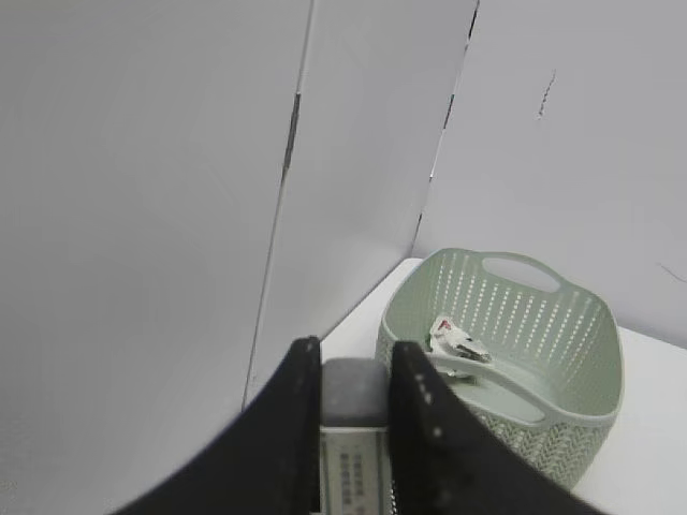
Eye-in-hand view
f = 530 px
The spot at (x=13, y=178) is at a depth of 0.158 m.
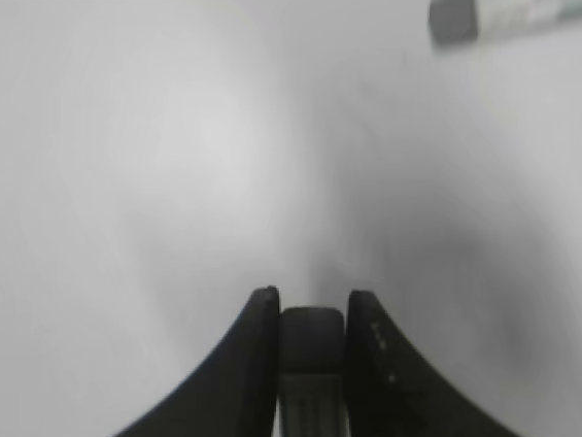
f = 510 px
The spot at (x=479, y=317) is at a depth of 0.190 m.
